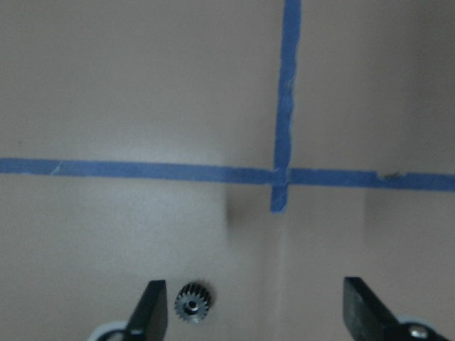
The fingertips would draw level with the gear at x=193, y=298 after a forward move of 0.041 meters.
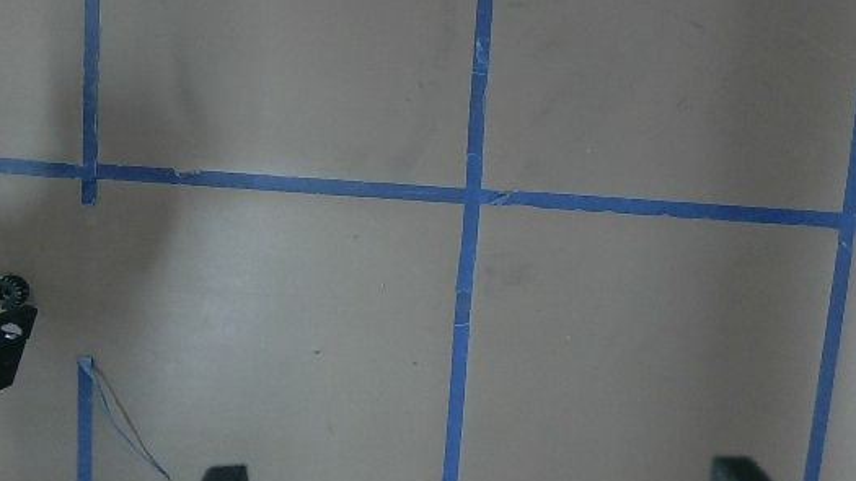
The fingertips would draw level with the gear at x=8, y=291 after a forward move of 0.331 meters.
